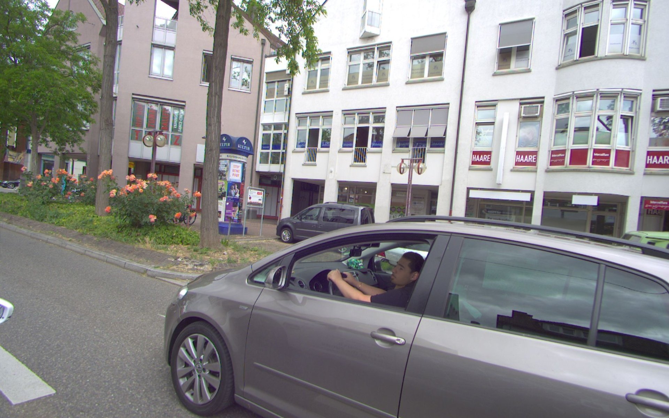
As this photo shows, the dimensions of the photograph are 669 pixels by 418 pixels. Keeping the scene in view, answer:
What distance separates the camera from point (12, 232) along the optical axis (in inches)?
379

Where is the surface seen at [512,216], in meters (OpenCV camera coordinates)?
(9.03, -0.07, 17.57)

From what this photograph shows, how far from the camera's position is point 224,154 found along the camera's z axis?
48.5ft

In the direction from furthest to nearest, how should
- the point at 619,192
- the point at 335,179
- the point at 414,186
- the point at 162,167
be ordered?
the point at 162,167 → the point at 335,179 → the point at 414,186 → the point at 619,192

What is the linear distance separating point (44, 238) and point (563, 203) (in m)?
22.2

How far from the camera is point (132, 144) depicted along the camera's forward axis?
2282 centimetres

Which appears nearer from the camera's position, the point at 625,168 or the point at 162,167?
the point at 625,168

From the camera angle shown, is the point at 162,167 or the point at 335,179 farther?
the point at 162,167

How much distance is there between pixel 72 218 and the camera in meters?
10.8

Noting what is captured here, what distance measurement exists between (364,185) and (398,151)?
3.64 meters

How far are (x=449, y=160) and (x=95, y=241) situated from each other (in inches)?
562

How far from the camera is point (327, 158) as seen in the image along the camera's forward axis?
20.0 m

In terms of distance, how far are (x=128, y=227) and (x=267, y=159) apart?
52.2 ft

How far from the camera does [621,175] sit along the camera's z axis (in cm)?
1310

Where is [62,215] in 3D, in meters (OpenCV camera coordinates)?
(-8.63, -0.09, 10.87)

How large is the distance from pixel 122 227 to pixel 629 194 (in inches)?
687

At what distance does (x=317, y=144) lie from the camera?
23.8 meters

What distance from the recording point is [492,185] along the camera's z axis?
15556 millimetres

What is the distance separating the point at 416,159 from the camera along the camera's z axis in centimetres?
1525

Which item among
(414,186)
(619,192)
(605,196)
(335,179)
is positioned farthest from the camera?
(335,179)

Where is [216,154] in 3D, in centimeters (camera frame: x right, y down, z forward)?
(-305, -157, 877)

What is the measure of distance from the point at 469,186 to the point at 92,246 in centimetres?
1452

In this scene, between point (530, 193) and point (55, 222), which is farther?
point (530, 193)
